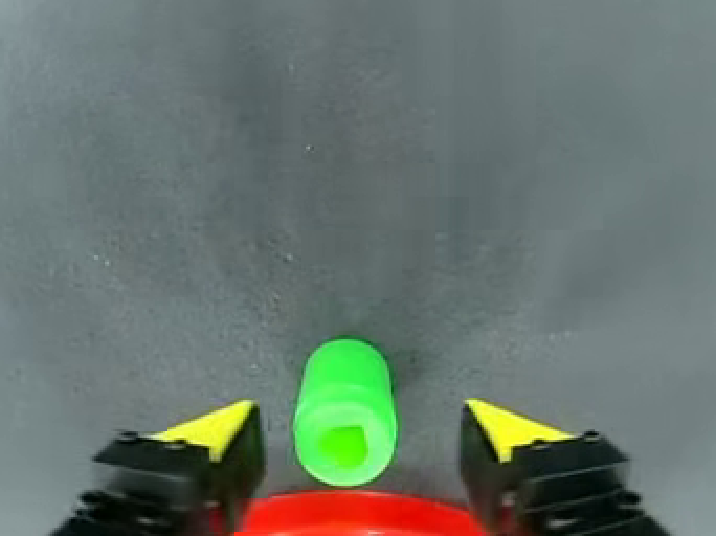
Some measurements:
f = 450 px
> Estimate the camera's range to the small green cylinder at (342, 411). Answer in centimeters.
About 9.4 cm
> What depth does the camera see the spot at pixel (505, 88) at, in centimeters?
About 13.9 cm
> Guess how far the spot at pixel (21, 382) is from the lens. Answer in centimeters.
About 14.2 cm
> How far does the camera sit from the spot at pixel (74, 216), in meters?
About 0.140 m
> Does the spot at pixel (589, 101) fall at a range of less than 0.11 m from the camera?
No
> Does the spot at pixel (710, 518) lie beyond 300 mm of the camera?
No
